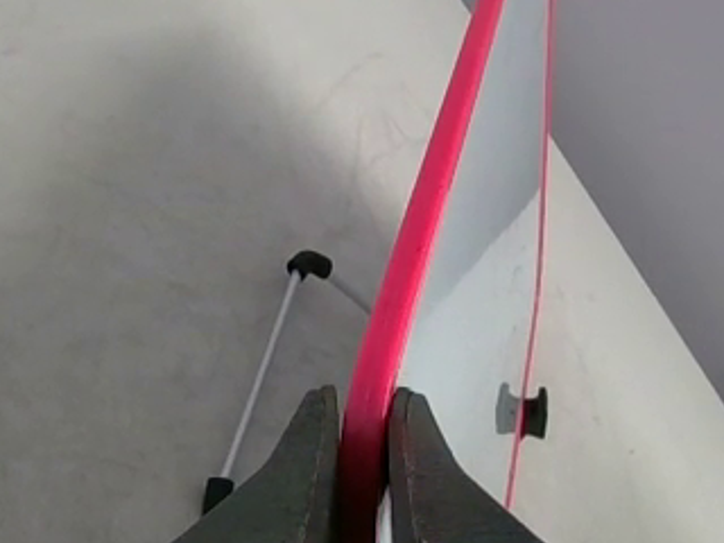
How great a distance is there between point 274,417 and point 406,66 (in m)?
0.35

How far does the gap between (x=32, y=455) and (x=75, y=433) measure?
19mm

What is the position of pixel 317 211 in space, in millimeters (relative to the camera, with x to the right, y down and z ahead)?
(-24, -32, 482)

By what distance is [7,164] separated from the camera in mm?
348

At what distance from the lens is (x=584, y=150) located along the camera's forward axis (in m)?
0.85

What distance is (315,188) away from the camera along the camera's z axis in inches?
19.27

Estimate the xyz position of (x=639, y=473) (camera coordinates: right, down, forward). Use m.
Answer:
(0.194, 0.142, 0.613)

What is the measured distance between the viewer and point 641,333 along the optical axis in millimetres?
745

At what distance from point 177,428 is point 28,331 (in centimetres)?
6.7

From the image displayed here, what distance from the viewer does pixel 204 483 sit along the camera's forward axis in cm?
34.1

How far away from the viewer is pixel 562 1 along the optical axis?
819 mm

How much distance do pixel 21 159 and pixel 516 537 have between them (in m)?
0.32

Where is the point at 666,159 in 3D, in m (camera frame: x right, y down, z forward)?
(0.282, -0.103, 0.821)

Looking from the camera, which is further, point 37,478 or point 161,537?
point 161,537

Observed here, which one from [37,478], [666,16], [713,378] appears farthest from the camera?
[713,378]

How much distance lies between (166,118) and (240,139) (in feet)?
0.15

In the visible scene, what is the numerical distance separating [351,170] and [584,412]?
23.3 cm

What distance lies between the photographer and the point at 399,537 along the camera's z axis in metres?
0.09

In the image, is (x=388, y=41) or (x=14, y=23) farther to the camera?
(x=388, y=41)

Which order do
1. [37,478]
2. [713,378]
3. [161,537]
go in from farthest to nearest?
1. [713,378]
2. [161,537]
3. [37,478]

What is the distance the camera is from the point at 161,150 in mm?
416

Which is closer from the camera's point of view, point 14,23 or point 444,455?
point 444,455

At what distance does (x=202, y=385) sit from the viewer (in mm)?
365
